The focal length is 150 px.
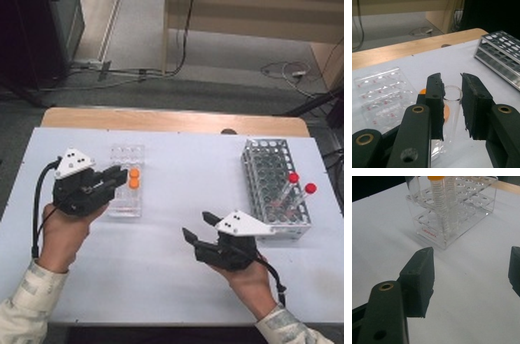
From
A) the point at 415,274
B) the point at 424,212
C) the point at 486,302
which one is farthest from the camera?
the point at 424,212

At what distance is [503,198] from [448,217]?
205 mm

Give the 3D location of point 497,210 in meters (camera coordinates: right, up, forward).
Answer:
(0.137, 0.113, 0.323)

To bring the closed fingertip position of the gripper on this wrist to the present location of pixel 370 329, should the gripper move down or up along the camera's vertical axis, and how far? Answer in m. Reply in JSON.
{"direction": "down", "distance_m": 0.016}

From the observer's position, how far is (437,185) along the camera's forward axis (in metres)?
0.194

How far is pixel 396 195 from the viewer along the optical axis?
0.436 m

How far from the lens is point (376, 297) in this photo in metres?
0.069

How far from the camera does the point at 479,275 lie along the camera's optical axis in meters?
0.216

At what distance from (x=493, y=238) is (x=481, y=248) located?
37mm

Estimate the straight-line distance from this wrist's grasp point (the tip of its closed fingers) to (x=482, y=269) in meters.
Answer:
0.121

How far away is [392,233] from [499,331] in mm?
254

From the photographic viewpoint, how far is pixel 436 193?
0.204 meters

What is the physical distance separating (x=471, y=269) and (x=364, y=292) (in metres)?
0.154

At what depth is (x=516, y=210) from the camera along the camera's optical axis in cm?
31.5

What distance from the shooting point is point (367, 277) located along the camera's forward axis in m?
0.247

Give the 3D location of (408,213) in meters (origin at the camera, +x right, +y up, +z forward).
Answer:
(-0.061, 0.106, 0.360)

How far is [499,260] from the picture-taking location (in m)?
0.228

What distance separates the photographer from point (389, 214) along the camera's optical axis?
36.8cm

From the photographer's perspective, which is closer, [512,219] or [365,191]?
[512,219]

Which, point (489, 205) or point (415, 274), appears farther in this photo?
point (489, 205)

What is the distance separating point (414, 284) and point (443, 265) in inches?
6.42

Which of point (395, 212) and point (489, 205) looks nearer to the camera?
point (489, 205)

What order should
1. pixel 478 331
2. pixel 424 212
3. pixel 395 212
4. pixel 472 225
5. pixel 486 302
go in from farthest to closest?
pixel 395 212, pixel 472 225, pixel 424 212, pixel 486 302, pixel 478 331

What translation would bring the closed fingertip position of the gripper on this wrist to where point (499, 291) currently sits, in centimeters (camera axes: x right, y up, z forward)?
(5.7, -3.6, 8.3)

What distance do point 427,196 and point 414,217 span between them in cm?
4.3

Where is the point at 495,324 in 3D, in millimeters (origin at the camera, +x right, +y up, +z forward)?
(68, -75, 166)

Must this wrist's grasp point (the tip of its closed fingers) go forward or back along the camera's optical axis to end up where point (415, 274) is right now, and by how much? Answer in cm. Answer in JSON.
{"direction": "back", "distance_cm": 3.3}
